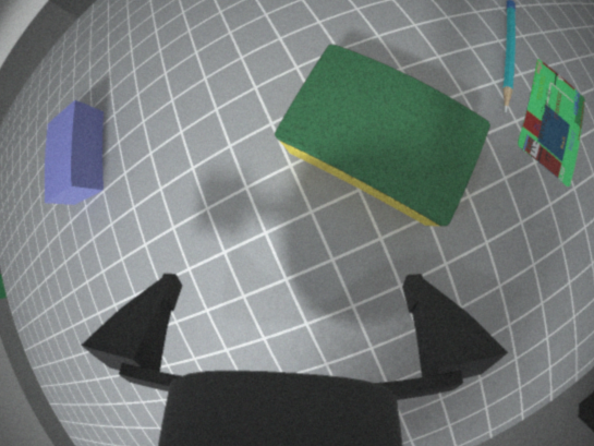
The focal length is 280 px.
Distance of the block at [74, 155] from the lens? Round it.
Answer:
approx. 16 centimeters
From this vantage point, how far off is the card at [553, 122]? Round it.
Answer:
approx. 12 centimeters
Which one's nearer, pixel [244, 201] or pixel [39, 238]?
Answer:
pixel [244, 201]
Is the camera closer to the sponge at [385, 134] than to pixel [110, 251]?
Answer:
yes
